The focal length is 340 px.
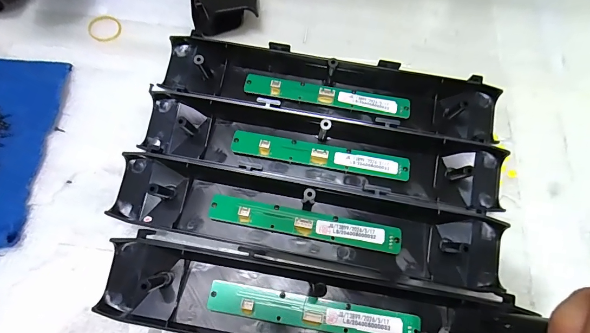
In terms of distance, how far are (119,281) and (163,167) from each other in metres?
0.08

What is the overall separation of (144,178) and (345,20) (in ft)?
0.77

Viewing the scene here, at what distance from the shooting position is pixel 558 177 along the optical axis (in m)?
0.27

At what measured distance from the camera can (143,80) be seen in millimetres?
292

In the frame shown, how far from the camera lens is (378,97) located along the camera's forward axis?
0.28m

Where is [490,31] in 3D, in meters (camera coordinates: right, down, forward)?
(0.190, -0.131, 0.328)

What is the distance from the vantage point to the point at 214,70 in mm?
293

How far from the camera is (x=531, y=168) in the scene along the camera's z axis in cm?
27.2

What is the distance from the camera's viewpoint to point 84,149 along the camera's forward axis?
27.0cm

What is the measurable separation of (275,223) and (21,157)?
0.20 metres

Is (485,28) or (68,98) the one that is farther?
(485,28)

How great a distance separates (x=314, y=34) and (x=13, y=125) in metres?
0.27

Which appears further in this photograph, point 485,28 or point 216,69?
point 485,28

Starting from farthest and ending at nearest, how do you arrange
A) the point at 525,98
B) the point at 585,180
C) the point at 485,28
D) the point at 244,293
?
the point at 485,28 → the point at 525,98 → the point at 585,180 → the point at 244,293

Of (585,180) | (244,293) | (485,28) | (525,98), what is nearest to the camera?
(244,293)

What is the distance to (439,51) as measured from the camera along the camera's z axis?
0.32 m

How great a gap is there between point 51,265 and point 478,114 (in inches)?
13.54

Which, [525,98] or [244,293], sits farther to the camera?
[525,98]

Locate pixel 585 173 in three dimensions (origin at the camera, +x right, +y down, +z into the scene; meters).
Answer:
(0.235, 0.006, 0.273)

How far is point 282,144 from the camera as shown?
266mm

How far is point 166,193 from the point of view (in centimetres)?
25.2

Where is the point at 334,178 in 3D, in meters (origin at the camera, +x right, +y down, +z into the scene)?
(0.030, 0.009, 0.260)

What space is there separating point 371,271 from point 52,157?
0.26 m
